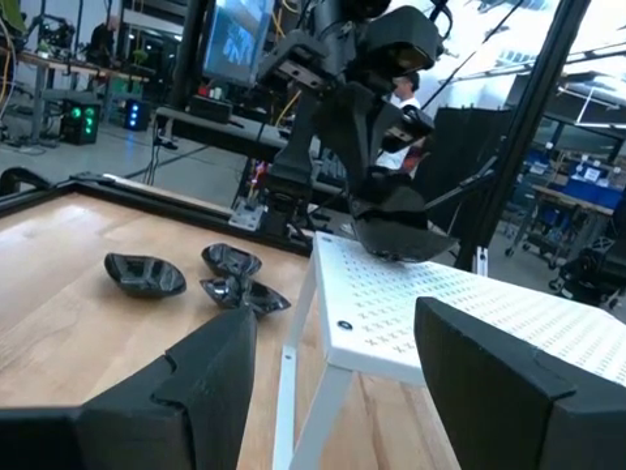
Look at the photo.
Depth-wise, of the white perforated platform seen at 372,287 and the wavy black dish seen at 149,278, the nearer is the white perforated platform.
